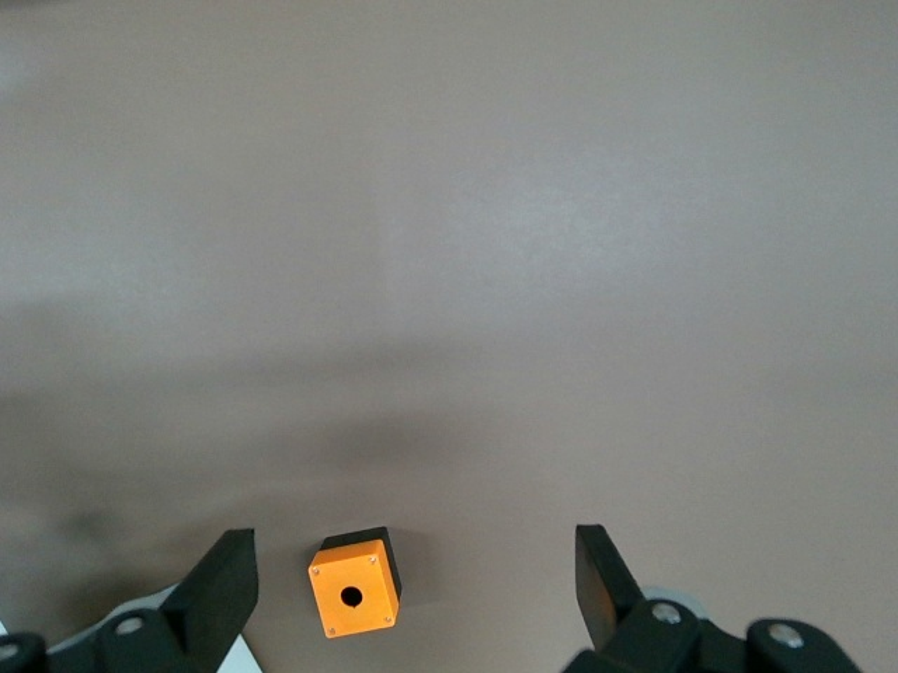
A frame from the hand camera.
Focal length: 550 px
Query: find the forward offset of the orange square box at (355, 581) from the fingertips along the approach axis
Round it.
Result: 34 cm in the pointing direction.
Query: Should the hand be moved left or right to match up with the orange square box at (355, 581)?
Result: Pretty sure it's left.
